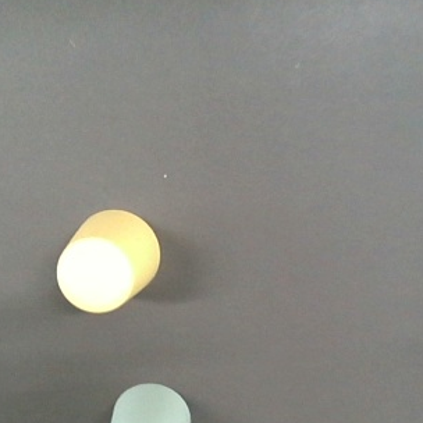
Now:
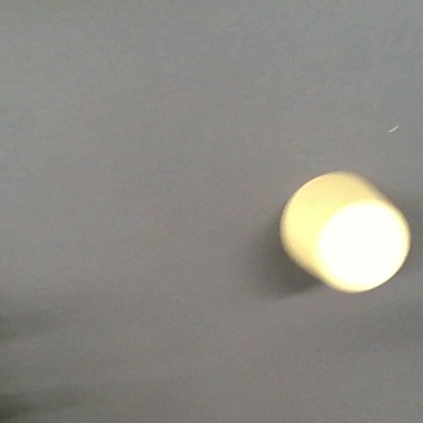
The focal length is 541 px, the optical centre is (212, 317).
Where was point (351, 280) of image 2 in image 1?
[86, 303]
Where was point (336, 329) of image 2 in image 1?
[125, 346]
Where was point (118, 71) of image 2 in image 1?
out of view
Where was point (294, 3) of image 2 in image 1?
[77, 65]
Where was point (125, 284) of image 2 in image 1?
out of view
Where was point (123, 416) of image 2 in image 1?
out of view
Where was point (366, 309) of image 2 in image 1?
[152, 331]
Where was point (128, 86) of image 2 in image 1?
out of view
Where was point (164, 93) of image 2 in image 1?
out of view
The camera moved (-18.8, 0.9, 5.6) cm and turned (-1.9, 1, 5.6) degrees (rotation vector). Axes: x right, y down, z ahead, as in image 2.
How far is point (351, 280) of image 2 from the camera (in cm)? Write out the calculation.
Match in image 1: (86, 303)
Lens distortion: small
Corrected for the turn = (86, 303) rotated by (1.9, -1, -5.6) degrees = (74, 298)
Disparity in x = 74 - 351 = -277 px
Pixels from centre = 74 - 212 = -138 px
Depth = (focal length * move right - pixels from centre * move ahead) / disparity = (541 * (-18.8) - (-138) * 5.6) / (-277) = (-10170.8 - (-772.8)) / (-277) = -9398 / (-277) = 33.9 cm
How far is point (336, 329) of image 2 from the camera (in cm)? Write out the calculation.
Match in image 1: (125, 346)
Lens distortion: small
Corrected for the turn = (125, 346) rotated by (1.9, -1, -5.6) degrees = (118, 337)
Disparity in x = 118 - 336 = -218 px
Pixels from centre = 118 - 212 = -94 px
Depth = (focal length * move right - pixels from centre * move ahead) / disparity = (541 * (-18.8) - (-94) * 5.6) / (-218) = (-10170.8 - (-526.4)) / (-218) = -9644.4 / (-218) = 44.2 cm
